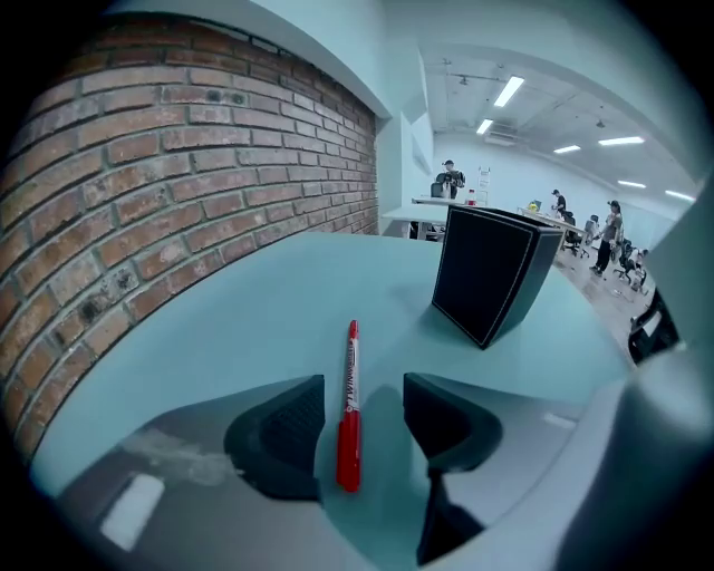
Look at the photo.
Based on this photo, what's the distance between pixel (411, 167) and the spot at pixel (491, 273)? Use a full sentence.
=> Going straight from pixel (411, 167) to the spot at pixel (491, 273) covers 1503 millimetres.
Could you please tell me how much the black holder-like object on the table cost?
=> I'm sorry, but I can't tell its price from the photo.
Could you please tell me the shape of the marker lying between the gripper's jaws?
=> It is long, thin and roughly cylindrical.
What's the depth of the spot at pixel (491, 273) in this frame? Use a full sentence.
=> The spot at pixel (491, 273) sits 116 millimetres from the camera.
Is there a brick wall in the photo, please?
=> Yes, there is.
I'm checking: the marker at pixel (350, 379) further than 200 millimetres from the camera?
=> nope
